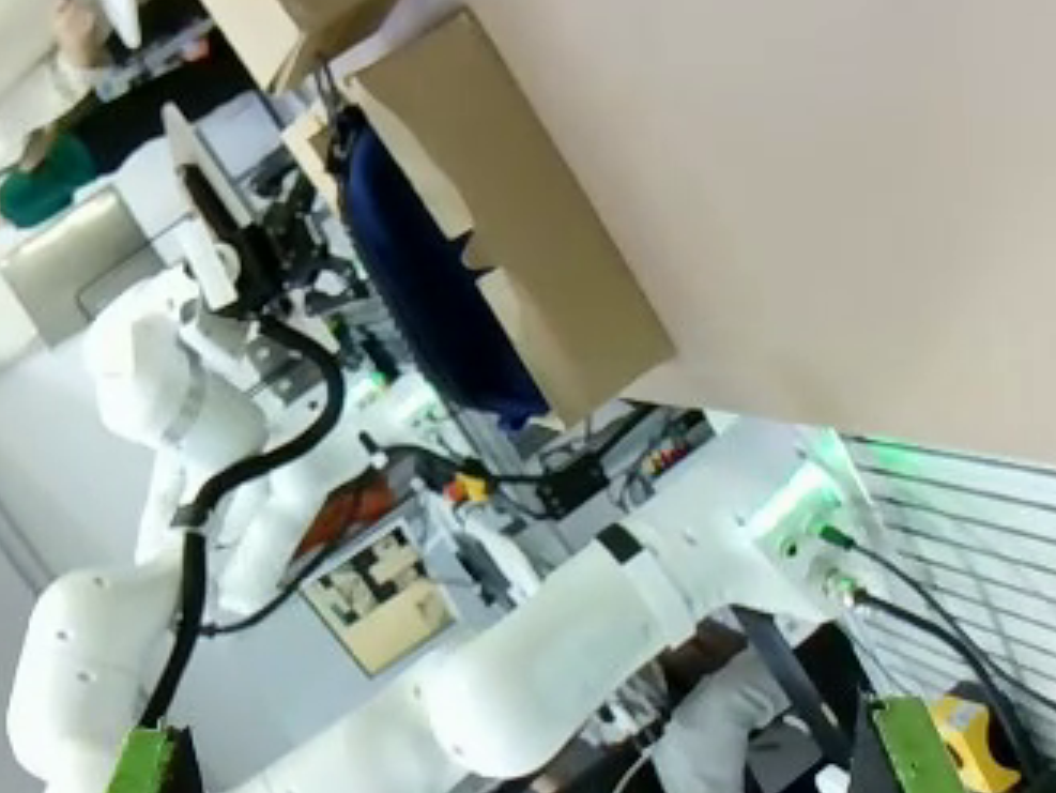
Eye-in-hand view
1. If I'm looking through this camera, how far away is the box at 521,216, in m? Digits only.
0.654
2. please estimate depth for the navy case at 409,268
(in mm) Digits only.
684
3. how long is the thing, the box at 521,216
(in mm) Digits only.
237
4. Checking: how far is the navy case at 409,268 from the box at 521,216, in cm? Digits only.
7.5
